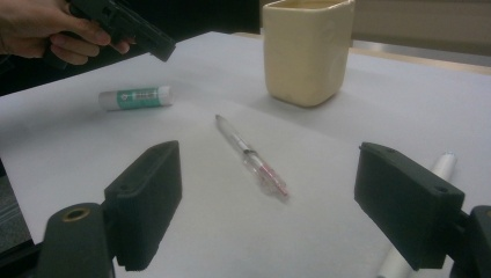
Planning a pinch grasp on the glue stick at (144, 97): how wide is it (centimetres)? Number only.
2.5
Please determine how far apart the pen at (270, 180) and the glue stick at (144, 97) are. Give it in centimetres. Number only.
21.6
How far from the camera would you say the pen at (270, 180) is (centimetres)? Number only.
21.8
